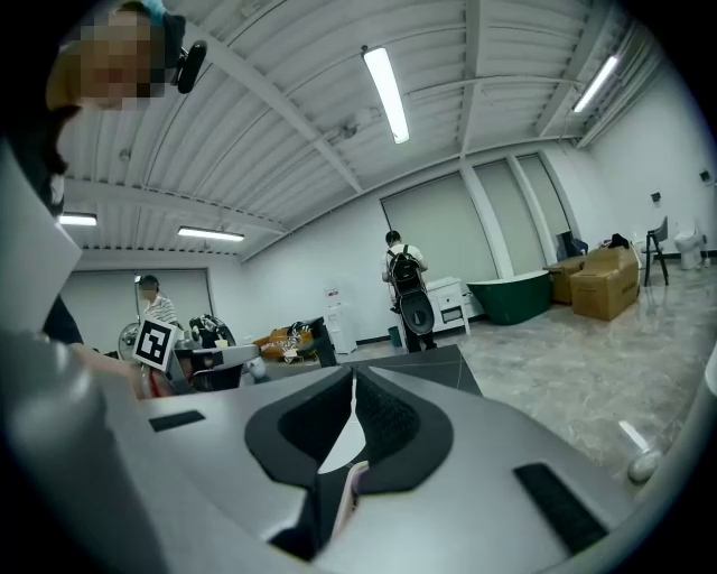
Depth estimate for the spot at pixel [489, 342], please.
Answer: about 1.632m
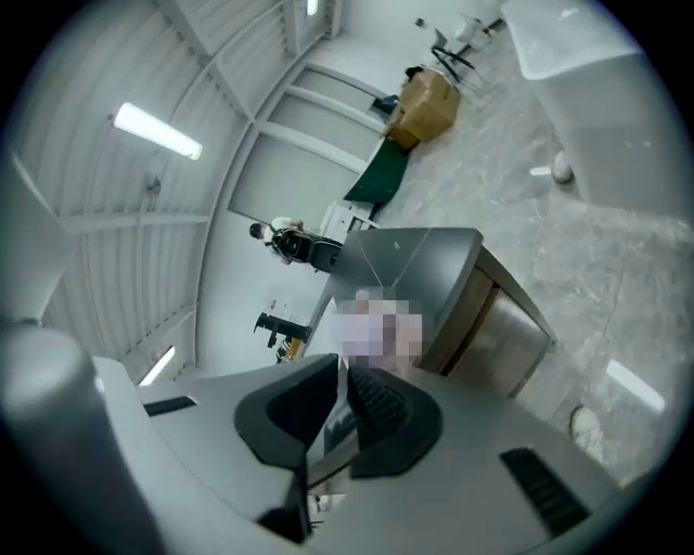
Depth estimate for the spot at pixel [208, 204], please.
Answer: about 2.190m
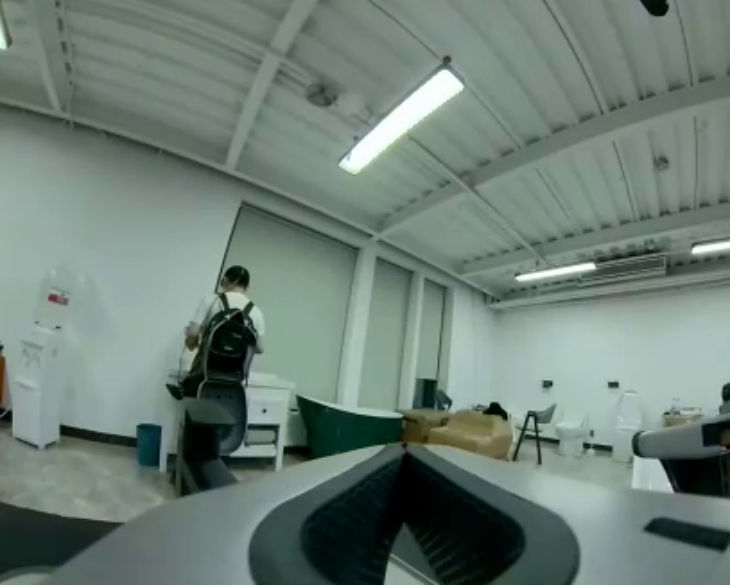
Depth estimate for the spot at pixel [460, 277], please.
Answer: about 4.225m
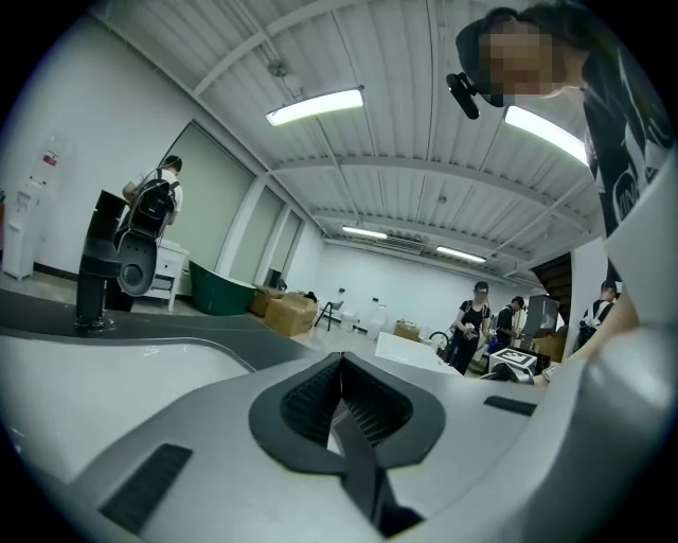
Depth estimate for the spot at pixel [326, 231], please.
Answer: about 4.665m
